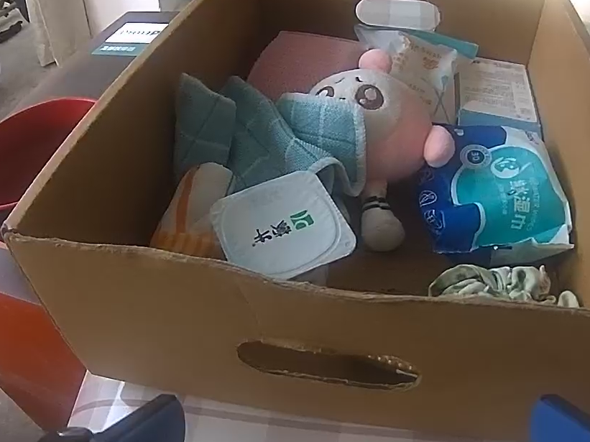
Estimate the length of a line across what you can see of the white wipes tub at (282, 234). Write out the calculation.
Physical size ≈ 5.9 cm
Edges: (222, 251), (336, 207)
Size in the image = √((336 − 222)² + (251 − 207)²) = 122 px
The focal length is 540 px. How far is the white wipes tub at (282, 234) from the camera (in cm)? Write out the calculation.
Depth = focal length × physical size / size in the image = 540 × 5.9 / 122 = 26.1 cm
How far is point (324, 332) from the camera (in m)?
0.190
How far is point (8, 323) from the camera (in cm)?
41.5
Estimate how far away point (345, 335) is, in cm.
19.0
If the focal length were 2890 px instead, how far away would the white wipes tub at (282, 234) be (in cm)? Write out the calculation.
Depth = focal length × physical size / size in the image = 2890 × 5.9 / 122 = 139.8 cm
